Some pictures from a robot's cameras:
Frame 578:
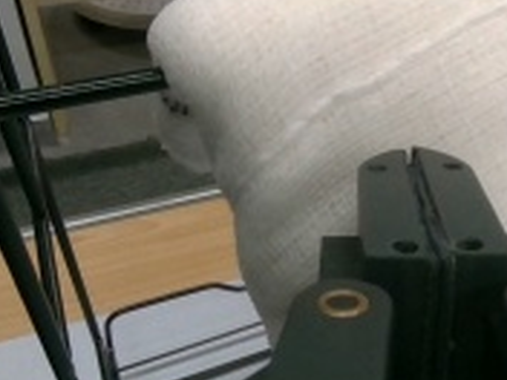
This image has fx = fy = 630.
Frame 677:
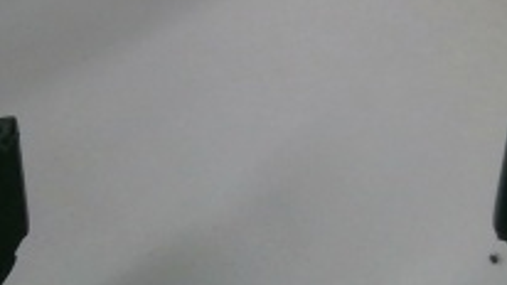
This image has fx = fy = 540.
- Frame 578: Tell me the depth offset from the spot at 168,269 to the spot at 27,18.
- 0.854 m
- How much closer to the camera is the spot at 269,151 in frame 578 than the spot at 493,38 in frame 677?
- 0.110 m
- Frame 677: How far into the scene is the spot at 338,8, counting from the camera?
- 0.215 m
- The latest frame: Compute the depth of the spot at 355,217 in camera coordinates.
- 0.163 m
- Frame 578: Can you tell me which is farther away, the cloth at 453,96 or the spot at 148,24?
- The spot at 148,24
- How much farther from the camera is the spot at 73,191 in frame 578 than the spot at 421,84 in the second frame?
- 1.186 m
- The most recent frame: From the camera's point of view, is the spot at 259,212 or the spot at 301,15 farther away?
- The spot at 301,15
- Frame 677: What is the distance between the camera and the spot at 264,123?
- 0.178 m
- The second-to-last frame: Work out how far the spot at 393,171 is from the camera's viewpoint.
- 0.093 m
